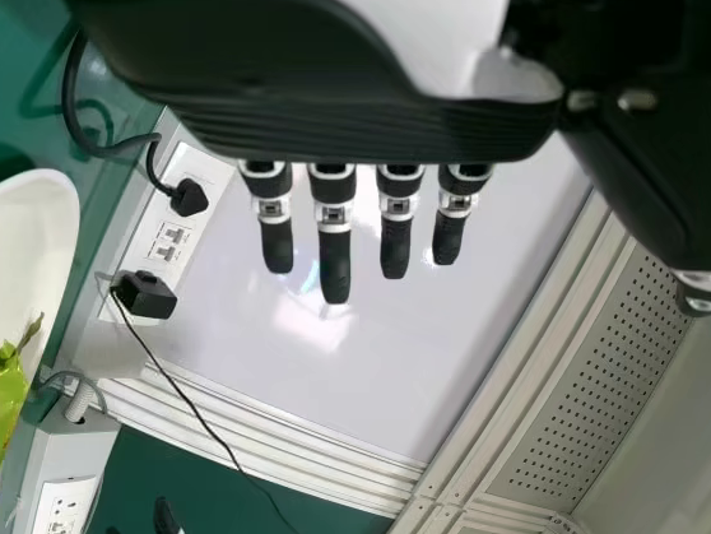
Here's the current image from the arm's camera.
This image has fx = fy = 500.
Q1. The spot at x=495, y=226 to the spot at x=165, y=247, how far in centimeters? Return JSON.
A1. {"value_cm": 43.1}

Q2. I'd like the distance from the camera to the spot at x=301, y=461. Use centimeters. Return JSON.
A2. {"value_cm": 70.0}

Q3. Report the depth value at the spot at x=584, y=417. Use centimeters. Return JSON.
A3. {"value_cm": 78.4}

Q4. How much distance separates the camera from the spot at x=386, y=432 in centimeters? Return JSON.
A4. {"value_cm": 72.0}

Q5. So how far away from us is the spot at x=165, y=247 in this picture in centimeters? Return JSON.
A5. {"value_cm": 53.0}

